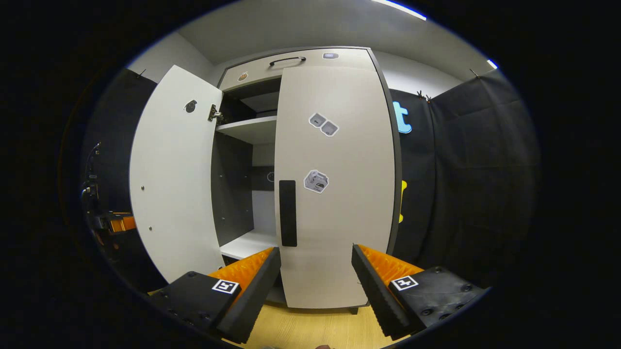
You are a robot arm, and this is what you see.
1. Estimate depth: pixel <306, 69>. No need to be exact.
Estimated at 32cm.
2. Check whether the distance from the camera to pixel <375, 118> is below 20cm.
No
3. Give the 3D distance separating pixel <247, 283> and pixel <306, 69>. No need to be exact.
About 49cm.
